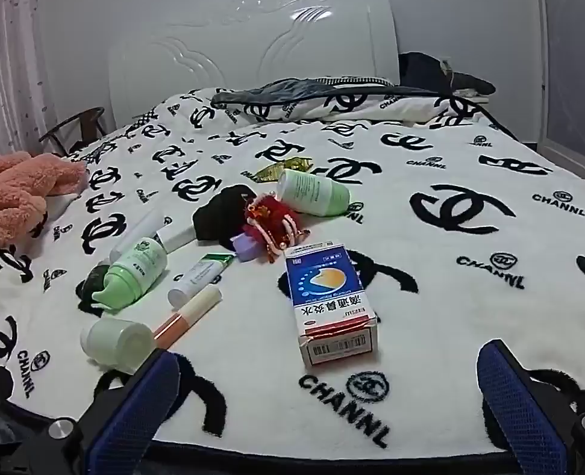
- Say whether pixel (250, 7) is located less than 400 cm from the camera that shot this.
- Yes.
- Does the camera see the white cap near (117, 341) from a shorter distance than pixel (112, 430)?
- No.
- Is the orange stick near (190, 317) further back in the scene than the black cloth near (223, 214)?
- No.
